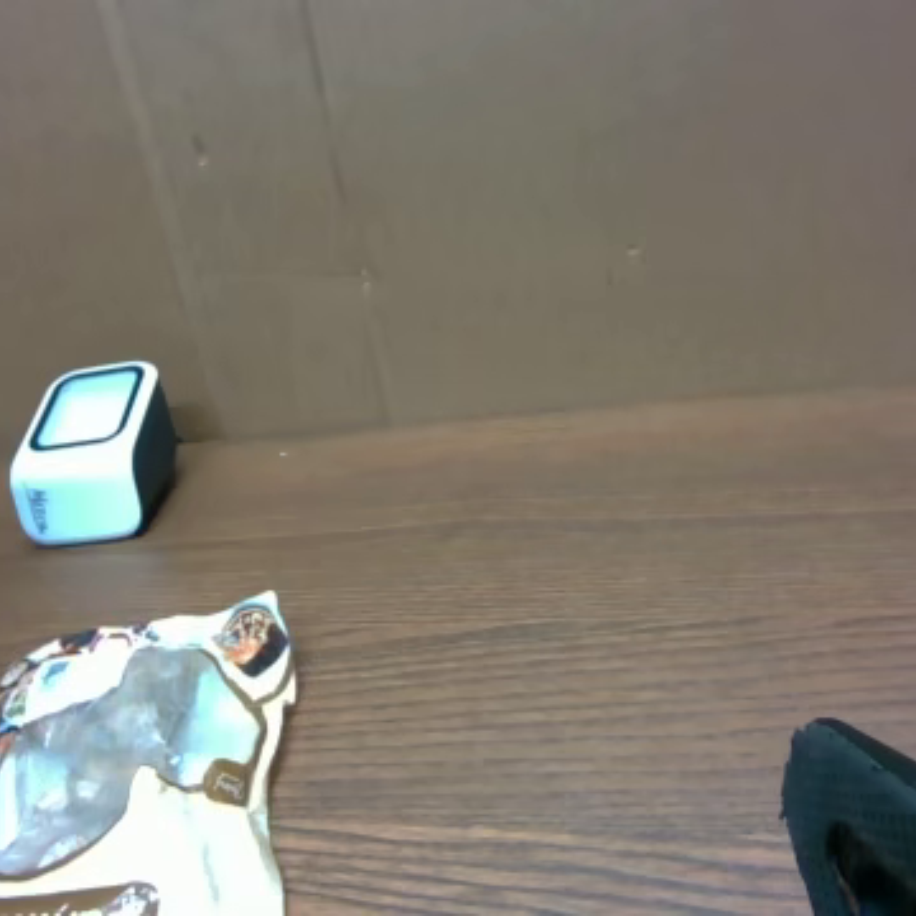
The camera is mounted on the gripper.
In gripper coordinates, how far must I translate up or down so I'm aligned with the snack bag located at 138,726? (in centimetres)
down 17.1 cm
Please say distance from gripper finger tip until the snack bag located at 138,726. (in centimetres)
27.7 cm
